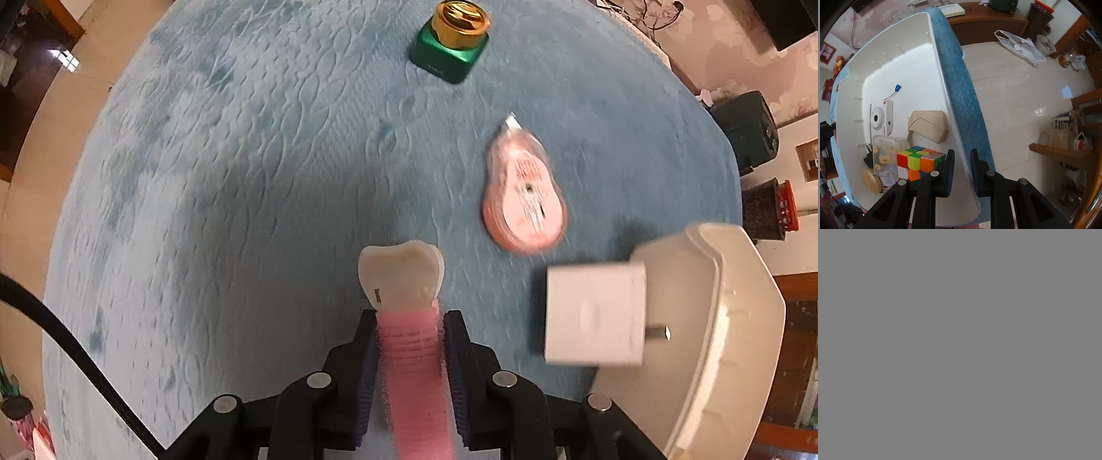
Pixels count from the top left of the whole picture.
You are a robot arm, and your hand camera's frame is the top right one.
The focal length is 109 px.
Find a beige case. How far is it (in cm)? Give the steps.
Location: (928, 128)
Opposite edges: (923, 136), (935, 110)
Size in pixels = sqrt((935 - 923)**2 + (136 - 110)**2) = 29 px
Physical size ~ 4.2 cm
Distance from the camera = focal length * physical size / size in pixels = 109 * 4.2 / 29 = 15.8 cm
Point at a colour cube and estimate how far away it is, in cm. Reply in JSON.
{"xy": [919, 162], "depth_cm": 11.8}
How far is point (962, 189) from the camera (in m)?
0.155
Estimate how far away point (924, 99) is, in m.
0.176
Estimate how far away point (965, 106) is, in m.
0.173
